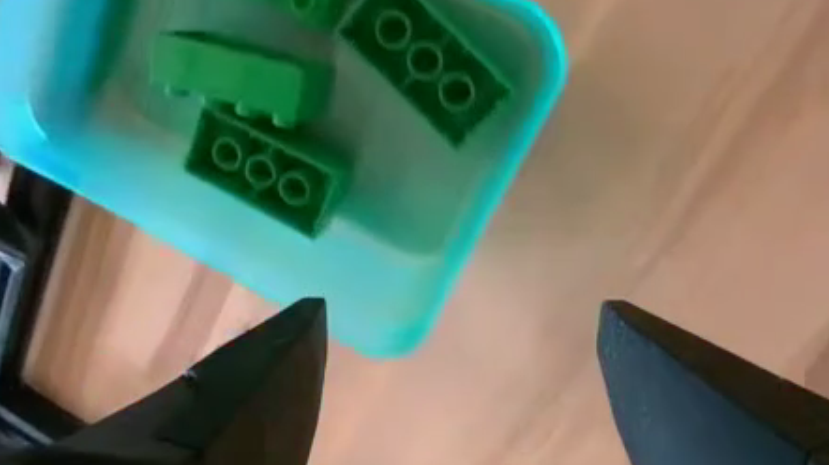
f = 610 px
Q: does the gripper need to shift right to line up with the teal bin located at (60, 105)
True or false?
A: false
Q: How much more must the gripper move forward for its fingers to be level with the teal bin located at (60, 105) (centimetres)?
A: That'd be 15.9 cm.
